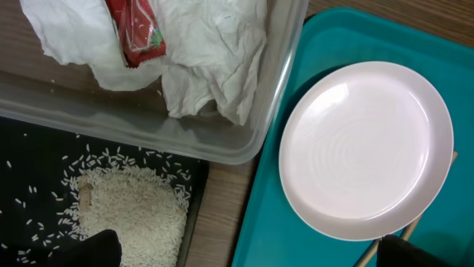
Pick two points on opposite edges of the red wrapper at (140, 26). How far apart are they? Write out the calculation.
Actual size ~ 3.2 cm
Edges: (118, 34), (156, 22)
Size in the image = sqrt((156 - 118)**2 + (34 - 22)**2) = 40 px
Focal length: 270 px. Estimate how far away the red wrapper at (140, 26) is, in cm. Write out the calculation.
Depth = focal length * actual size / size in the image = 270 * 3.2 / 40 = 21.6 cm
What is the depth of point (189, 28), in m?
0.22
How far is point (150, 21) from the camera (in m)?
0.22
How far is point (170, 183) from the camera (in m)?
0.28
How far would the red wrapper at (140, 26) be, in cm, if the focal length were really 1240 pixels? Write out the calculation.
Depth = focal length * actual size / size in the image = 1240 * 3.2 / 40 = 99.2 cm
